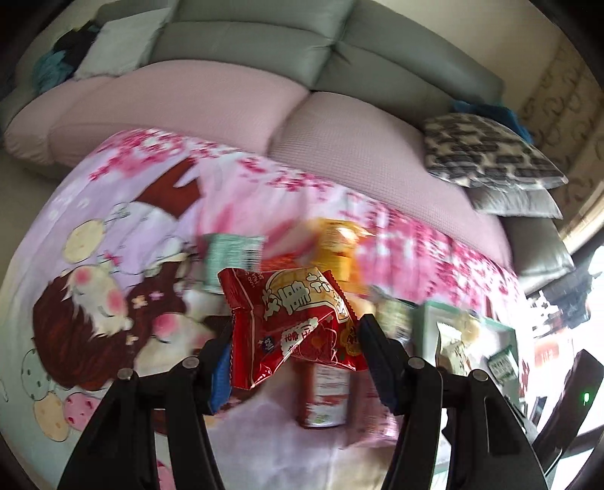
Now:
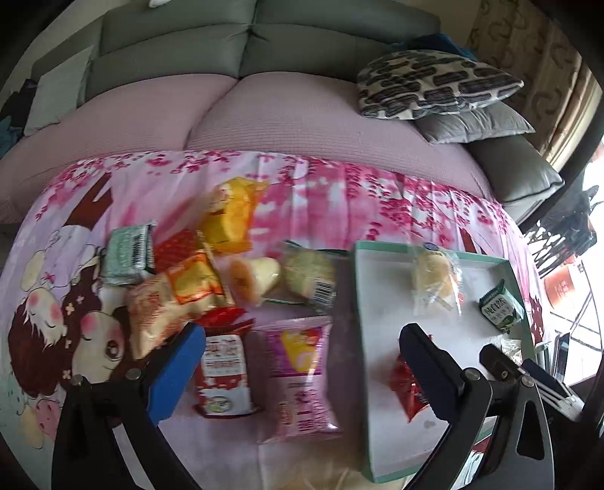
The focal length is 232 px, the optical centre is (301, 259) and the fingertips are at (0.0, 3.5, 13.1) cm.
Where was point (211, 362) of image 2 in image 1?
[322, 383]
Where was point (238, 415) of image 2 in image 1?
[333, 426]
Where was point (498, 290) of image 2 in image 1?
[505, 351]
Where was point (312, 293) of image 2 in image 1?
[393, 334]
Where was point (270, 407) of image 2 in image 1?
[360, 420]
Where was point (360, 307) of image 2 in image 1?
[426, 351]
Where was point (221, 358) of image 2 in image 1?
[331, 381]
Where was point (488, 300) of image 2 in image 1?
[495, 357]
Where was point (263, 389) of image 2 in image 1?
[356, 407]
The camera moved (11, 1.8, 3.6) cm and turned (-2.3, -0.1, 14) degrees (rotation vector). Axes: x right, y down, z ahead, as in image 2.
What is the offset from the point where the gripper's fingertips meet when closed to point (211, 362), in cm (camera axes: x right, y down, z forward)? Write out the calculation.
In image 1: (322, 383)
Lens distortion: too large to triangulate
Estimated depth ≈ 14.9 cm
Right of the camera ≈ -6.6 cm
Down from the camera ≈ 7.5 cm
Offset = (right, down, depth) - fingertips = (-6.6, 7.5, 14.9) - (0.0, 3.5, 13.1) = (-6.6, 4.0, 1.8) cm
Between the fingers? no
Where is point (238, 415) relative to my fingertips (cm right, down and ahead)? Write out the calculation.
In image 1: (333, 426)
Lens distortion: too large to triangulate
Estimated depth ≈ 13.8 cm
Right of the camera ≈ -4.6 cm
Down from the camera ≈ 11.6 cm
Offset = (right, down, depth) - fingertips = (-4.6, 11.6, 13.8) - (0.0, 3.5, 13.1) = (-4.6, 8.1, 0.7) cm
Between the fingers? no
